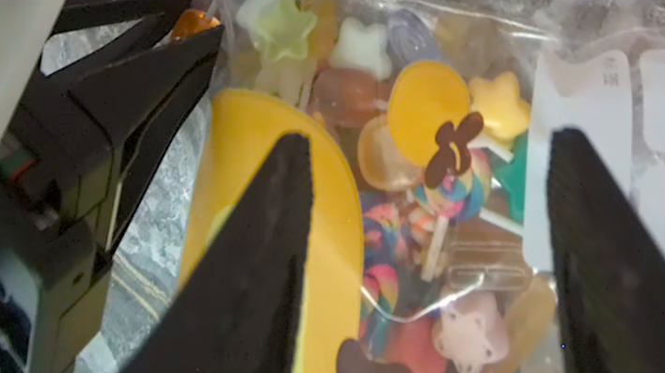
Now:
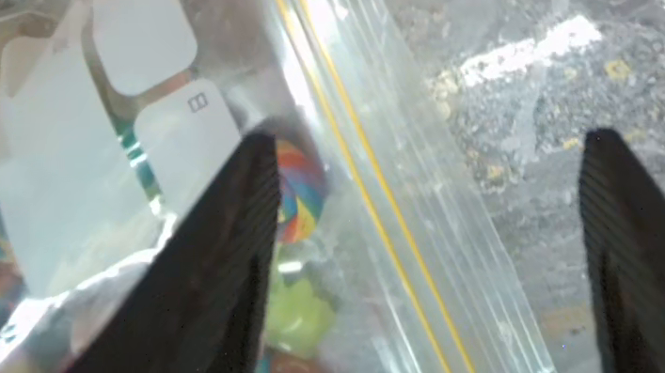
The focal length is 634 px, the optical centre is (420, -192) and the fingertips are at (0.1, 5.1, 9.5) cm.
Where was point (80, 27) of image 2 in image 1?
[627, 75]
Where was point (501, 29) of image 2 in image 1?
out of view
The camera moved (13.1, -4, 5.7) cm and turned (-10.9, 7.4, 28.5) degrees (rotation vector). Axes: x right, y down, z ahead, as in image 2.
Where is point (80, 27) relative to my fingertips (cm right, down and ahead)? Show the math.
In image 1: (627, 75)
Lens distortion: small
With the camera's turn undone = (627, 75) rotated by (10.9, -7.4, -28.5) degrees = (600, -160)
Disparity in x = 600 - 80 = 520 px
Pixels from centre = 600 - 420 = 180 px
Depth = (focal length * move right - pixels from centre * move ahead) / disparity = (634 * 13.1 - 180 * 5.7) / 520 = (8305.4 - 1026) / 520 = 7279.4 / 520 = 14.0 cm
Right of the camera: about -7.5 cm
Down from the camera: about 4.5 cm
From the fingertips = (right, down, depth) - fingertips = (-7.5, 4.5, 14.0) - (0.1, 5.1, 9.5) = (-7.6, -0.6, 4.5) cm
Between the fingers? no
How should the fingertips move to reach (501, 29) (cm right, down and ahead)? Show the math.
In image 1: out of view, so can't triangulate
Depth by eye: about 16.1 cm
Right of the camera: about 2.1 cm
Down from the camera: about 5.3 cm
From the fingertips = (right, down, depth) - fingertips = (2.1, 5.3, 16.1) - (0.1, 5.1, 9.5) = (2.0, 0.2, 6.6) cm
Between the fingers? no
